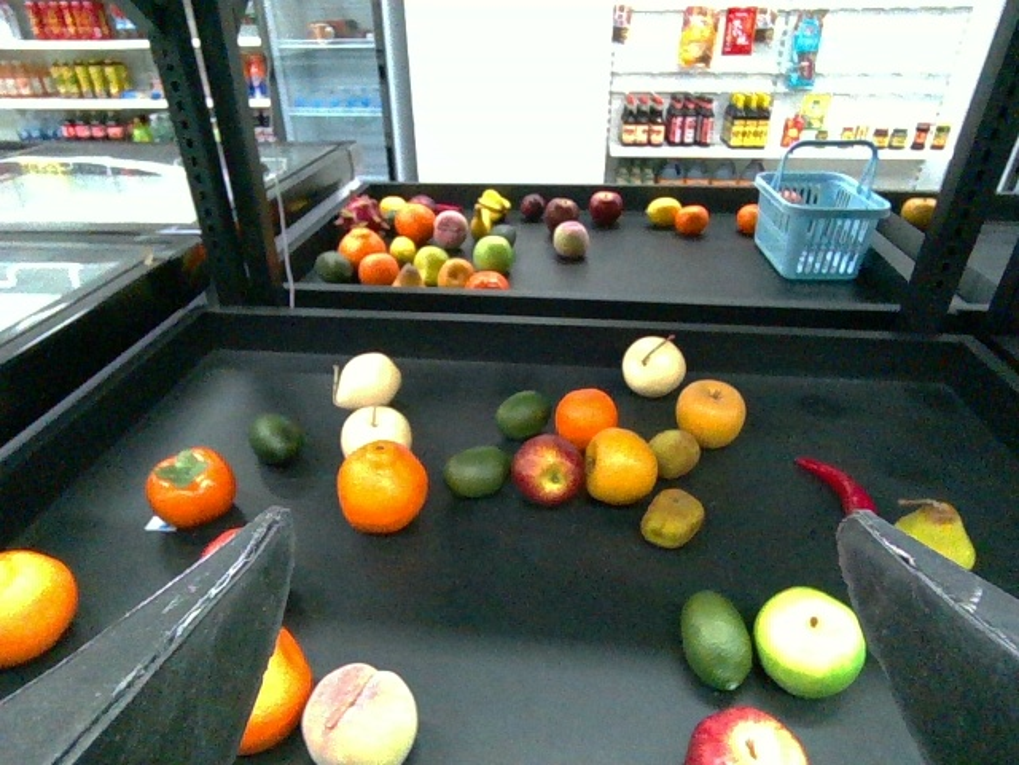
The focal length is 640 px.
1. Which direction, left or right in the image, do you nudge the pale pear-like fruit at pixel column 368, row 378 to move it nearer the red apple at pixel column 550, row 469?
right
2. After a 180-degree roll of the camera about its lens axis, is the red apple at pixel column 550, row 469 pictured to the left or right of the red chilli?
right
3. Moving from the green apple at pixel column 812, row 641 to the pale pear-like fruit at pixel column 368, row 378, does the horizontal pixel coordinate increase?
no
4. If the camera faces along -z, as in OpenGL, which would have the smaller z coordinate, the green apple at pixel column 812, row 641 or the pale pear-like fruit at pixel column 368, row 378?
the pale pear-like fruit
